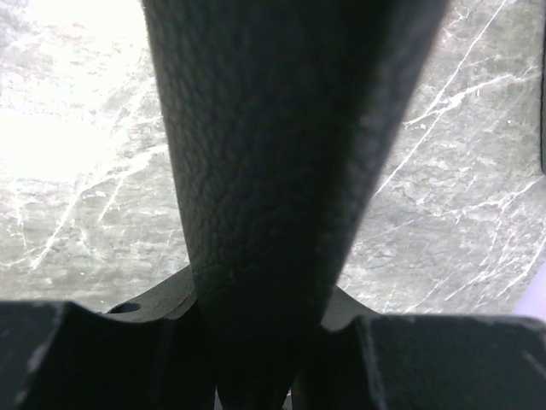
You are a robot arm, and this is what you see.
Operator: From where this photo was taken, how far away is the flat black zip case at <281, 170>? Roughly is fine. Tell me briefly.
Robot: Looks like 2 inches.
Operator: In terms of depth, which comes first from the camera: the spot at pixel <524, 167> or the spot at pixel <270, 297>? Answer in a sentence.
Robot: I'd say the spot at pixel <270, 297>.
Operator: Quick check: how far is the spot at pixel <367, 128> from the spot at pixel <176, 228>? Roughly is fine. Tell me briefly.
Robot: Close to 14 inches.
